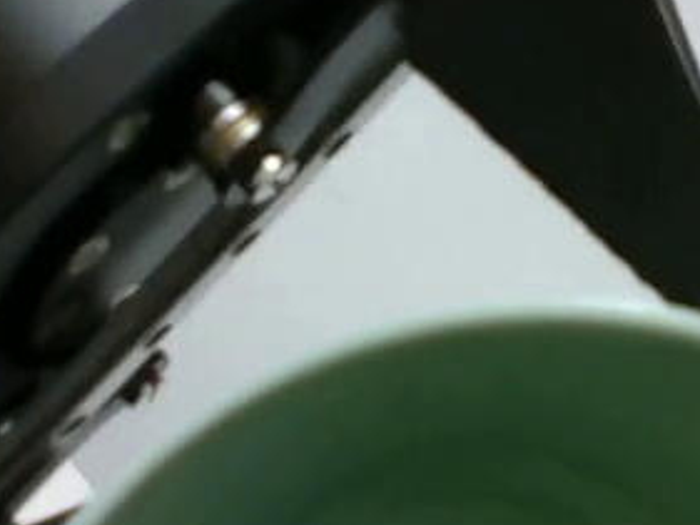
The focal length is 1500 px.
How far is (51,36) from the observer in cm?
14.6

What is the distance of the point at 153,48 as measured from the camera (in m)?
0.126

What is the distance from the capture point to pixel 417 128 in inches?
43.75

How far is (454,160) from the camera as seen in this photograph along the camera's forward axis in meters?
1.128
